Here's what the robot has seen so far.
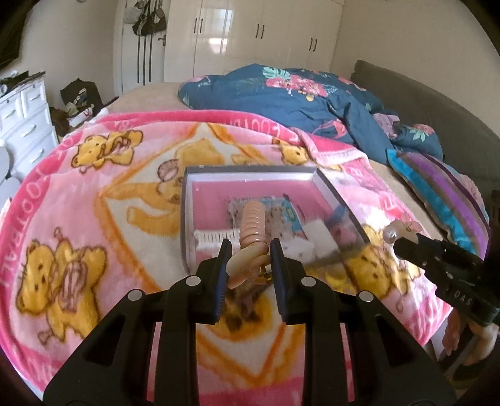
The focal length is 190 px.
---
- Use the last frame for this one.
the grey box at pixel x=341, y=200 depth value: 0.37 metres
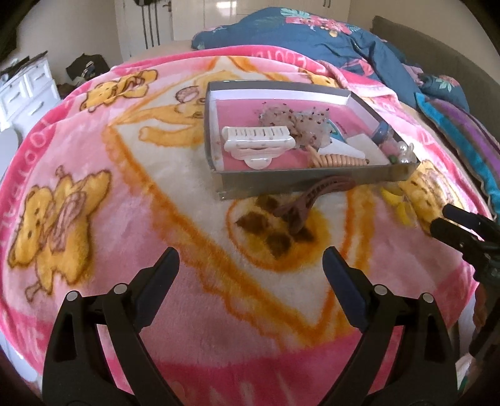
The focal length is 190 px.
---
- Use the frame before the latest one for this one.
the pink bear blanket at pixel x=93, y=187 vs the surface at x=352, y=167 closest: the pink bear blanket at pixel x=93, y=187
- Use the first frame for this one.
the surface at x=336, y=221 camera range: 0.32 metres
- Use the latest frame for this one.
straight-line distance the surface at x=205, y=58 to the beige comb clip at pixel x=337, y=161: 0.47 metres
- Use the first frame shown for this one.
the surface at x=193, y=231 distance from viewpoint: 0.29 metres
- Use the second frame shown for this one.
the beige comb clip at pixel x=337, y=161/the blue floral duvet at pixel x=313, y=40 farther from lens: the blue floral duvet
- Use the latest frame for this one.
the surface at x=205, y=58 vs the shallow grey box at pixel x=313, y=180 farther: the surface at x=205, y=58
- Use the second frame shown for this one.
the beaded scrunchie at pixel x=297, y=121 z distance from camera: 0.22 metres
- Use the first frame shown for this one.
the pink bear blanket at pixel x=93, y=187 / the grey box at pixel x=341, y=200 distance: 0.52 metres
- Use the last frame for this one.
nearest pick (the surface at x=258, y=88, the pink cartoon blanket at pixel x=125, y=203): the pink cartoon blanket at pixel x=125, y=203
